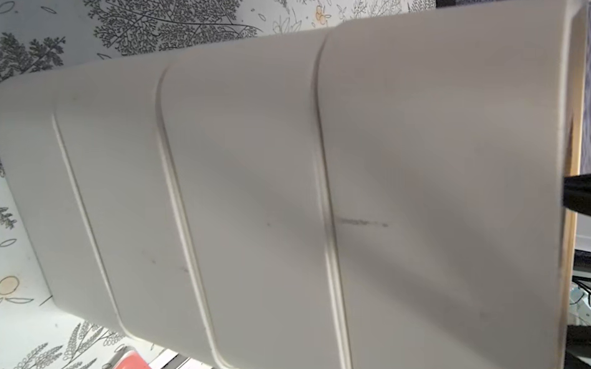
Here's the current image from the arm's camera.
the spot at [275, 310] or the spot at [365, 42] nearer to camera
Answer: the spot at [365, 42]
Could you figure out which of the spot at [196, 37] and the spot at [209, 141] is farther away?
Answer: the spot at [196, 37]
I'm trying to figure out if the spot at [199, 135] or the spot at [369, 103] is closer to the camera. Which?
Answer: the spot at [369, 103]
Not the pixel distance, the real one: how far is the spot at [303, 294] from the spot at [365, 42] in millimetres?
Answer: 71 mm
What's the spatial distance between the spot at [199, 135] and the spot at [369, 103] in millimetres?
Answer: 58 mm
